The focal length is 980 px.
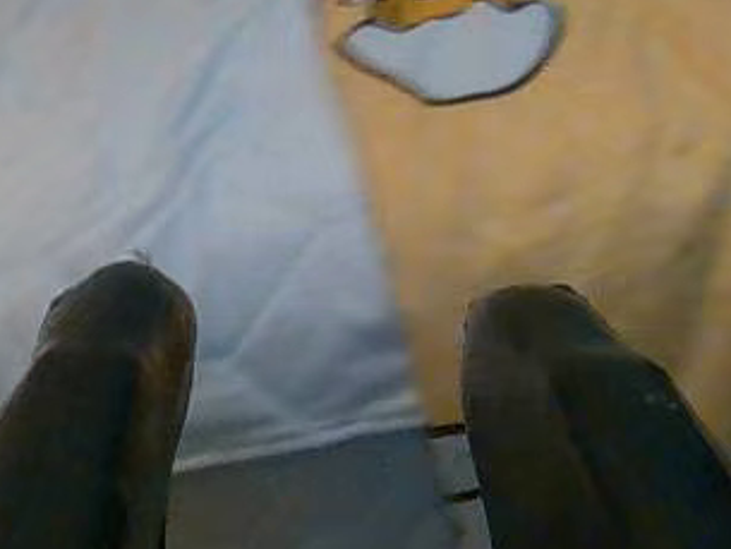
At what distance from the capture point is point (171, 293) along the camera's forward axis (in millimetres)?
97

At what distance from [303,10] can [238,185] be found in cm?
22.7

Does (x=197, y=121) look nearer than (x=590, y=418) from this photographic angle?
No

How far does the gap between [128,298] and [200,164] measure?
0.47 m

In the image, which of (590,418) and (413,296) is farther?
(413,296)

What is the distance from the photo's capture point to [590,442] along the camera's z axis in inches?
2.84

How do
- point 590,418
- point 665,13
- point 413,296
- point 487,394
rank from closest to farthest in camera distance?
point 590,418 < point 487,394 < point 413,296 < point 665,13

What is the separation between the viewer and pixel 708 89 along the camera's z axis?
1.670 ft

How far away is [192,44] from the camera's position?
69.3cm

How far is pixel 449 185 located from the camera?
50.4 centimetres

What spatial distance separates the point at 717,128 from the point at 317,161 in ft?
0.66

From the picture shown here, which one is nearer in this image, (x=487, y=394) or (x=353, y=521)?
(x=487, y=394)

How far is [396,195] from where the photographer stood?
1.661 feet

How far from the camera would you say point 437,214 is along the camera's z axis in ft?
1.63

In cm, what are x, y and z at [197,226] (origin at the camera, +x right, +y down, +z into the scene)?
(-8.9, -2.5, 50.9)

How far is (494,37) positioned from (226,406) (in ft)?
0.91

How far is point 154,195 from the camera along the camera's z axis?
53.4 centimetres

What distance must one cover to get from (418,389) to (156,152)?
21.5cm

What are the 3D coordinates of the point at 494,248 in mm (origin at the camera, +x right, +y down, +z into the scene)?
(61, -13, 485)

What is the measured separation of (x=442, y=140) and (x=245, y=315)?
0.468 feet

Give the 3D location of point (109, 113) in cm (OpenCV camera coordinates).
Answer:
(-16.8, -10.4, 62.1)

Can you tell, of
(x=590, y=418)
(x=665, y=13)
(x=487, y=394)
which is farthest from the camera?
(x=665, y=13)

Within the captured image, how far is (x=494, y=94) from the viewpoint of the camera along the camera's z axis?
1.785ft
